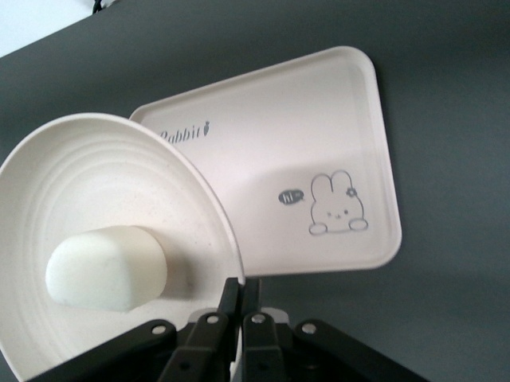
I'd like to know the width of the bun located at (107,267). about 43 millimetres
which is deeper the bun located at (107,267) or the tray located at (304,135) the tray
The plate located at (103,174) — depth? about 188 millimetres
